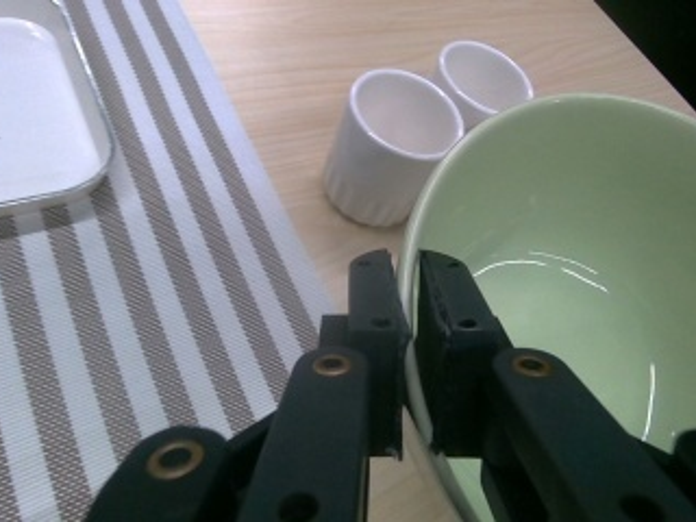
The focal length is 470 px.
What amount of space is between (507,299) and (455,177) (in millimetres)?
63

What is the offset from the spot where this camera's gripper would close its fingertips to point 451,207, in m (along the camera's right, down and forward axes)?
(0.020, -0.024, 0.034)

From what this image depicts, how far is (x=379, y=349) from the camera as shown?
0.079 meters

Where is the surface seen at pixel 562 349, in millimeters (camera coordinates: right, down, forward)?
(80, 33, 173)

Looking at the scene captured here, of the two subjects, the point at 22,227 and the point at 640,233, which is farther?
the point at 22,227

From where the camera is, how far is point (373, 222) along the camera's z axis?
27.7 centimetres

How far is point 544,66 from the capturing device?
0.434 metres

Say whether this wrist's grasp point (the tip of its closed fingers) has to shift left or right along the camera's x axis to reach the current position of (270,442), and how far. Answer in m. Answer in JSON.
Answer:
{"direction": "left", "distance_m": 0.022}

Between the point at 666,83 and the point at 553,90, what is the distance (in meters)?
0.172

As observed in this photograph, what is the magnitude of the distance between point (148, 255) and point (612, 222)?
0.209 metres

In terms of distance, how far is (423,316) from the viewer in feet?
0.299

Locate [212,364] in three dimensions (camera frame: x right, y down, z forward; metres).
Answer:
(-0.063, 0.048, 0.221)

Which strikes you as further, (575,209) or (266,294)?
(266,294)

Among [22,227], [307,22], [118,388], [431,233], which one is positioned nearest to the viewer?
[431,233]

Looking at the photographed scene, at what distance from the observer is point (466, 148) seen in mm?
131

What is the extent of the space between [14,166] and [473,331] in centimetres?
25.4

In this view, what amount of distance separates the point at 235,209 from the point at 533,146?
165 millimetres

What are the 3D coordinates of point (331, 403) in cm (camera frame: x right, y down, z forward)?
(-0.2, 1.9, 6.3)

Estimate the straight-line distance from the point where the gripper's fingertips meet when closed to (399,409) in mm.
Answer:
37

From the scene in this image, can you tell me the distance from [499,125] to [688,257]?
0.300ft

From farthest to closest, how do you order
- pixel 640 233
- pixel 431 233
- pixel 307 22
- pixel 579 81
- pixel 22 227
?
pixel 579 81 → pixel 307 22 → pixel 22 227 → pixel 640 233 → pixel 431 233

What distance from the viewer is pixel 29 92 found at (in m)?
0.260

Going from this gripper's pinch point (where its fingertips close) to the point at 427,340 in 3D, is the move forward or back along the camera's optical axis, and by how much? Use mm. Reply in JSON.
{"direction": "back", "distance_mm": 27}

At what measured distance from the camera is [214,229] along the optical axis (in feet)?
0.837

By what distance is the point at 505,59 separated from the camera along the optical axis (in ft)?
0.961

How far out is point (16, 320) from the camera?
20.7cm

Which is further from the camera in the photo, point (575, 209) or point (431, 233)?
point (575, 209)
